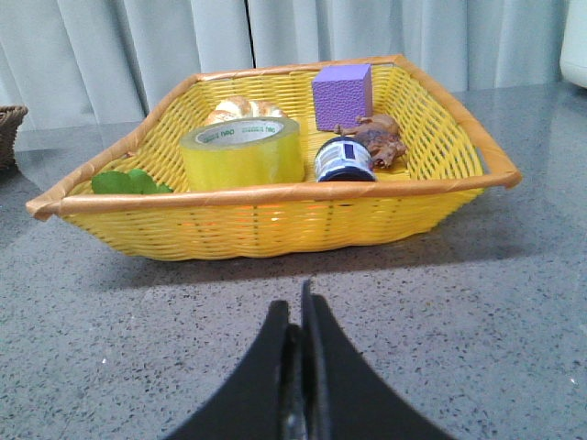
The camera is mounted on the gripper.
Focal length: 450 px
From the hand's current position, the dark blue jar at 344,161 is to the right.
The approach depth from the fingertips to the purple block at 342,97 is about 42.7 cm.
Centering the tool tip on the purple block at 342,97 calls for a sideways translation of 5.3 cm right.
